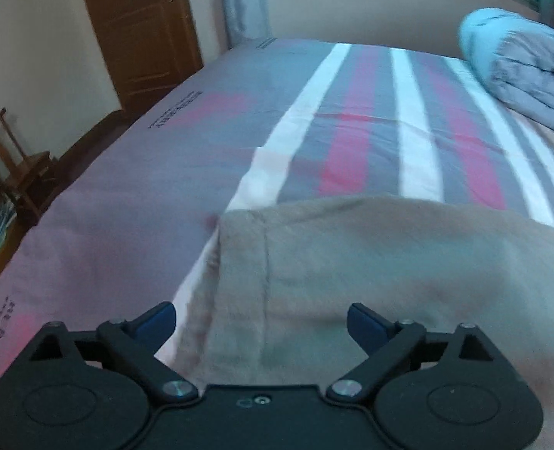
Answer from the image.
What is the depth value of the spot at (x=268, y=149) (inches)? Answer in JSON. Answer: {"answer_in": 14.7}
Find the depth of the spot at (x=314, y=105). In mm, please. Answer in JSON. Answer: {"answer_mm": 455}
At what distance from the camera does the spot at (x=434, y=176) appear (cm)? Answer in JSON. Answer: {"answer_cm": 30.6}
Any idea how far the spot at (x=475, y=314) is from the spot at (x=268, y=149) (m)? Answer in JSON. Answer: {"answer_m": 0.312}
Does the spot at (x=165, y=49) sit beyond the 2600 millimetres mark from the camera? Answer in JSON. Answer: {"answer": false}
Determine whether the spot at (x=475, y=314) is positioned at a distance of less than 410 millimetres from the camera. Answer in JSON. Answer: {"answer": true}
